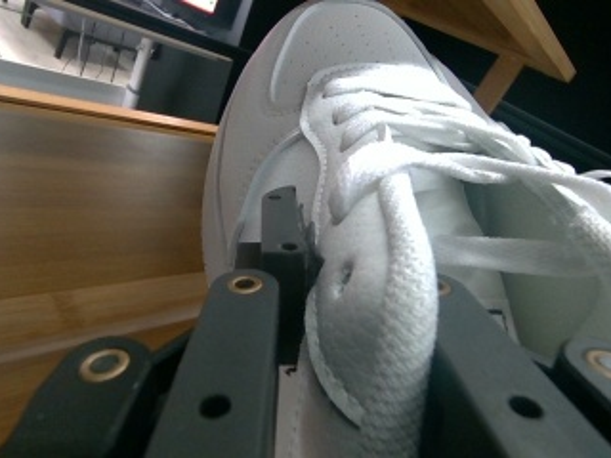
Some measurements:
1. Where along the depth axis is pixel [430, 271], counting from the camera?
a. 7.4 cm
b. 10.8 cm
a
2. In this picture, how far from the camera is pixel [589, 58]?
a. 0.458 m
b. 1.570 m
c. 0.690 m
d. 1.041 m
d
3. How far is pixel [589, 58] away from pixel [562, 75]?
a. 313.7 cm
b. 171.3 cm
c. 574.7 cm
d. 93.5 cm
d
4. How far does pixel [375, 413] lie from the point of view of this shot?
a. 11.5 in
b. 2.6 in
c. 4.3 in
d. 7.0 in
b
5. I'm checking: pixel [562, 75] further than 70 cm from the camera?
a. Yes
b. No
b
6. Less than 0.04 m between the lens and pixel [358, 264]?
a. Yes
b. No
b
